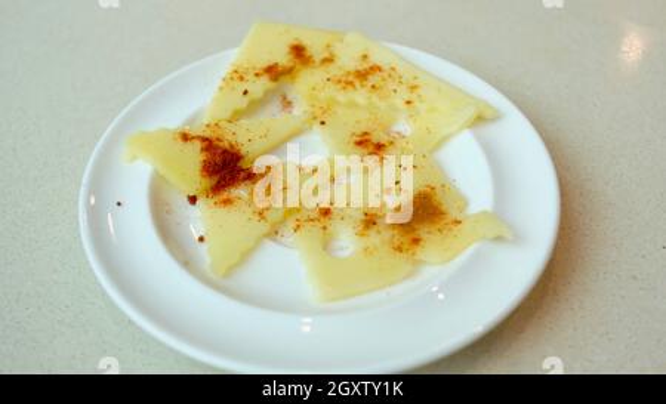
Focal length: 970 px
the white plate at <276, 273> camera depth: 43.7 cm.
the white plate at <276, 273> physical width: 20.2 cm.
